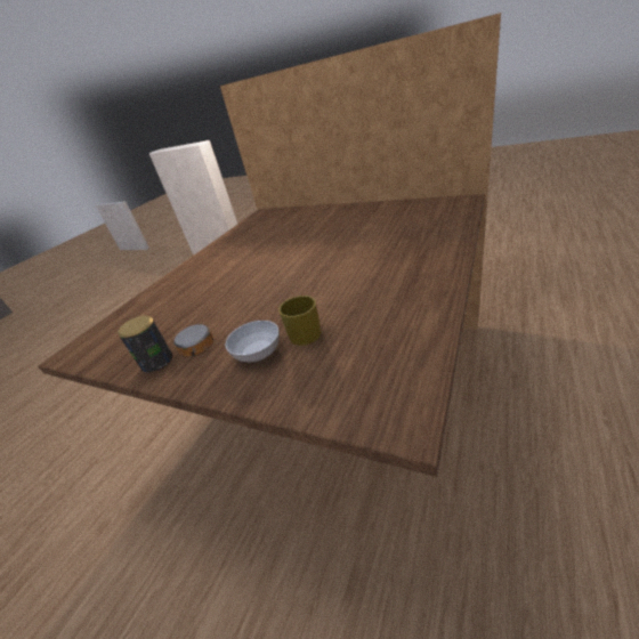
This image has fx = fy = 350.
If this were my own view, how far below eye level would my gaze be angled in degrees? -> 34
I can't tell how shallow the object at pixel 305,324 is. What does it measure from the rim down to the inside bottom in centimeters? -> 7.5
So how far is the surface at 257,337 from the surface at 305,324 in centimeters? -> 13.7
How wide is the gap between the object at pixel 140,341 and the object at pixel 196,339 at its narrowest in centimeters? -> 1.4
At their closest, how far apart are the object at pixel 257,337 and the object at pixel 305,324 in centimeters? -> 1.3
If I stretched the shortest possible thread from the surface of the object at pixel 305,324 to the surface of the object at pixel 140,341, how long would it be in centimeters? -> 27.3
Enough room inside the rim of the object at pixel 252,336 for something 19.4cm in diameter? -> no
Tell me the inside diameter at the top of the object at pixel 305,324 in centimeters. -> 7.5
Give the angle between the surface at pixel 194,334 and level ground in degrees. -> 1
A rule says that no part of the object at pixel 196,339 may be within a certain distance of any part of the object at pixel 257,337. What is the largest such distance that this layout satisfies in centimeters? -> 7.2
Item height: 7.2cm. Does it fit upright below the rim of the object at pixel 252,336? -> no
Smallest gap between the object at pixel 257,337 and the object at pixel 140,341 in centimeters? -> 15.0
